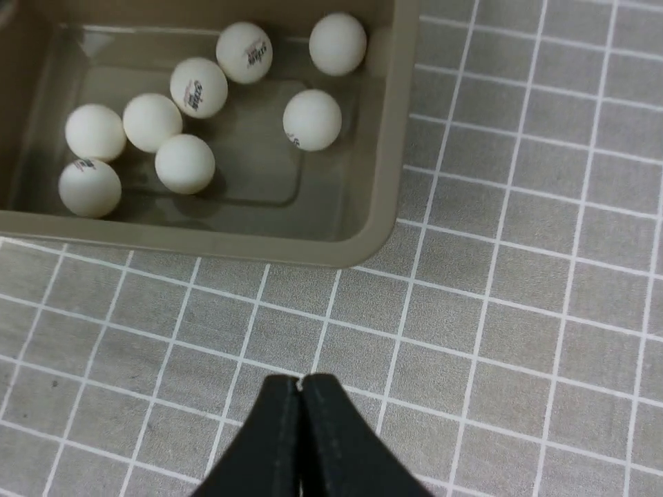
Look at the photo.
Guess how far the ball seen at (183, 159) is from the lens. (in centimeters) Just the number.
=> 41.6
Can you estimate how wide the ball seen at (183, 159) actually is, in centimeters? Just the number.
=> 4.0
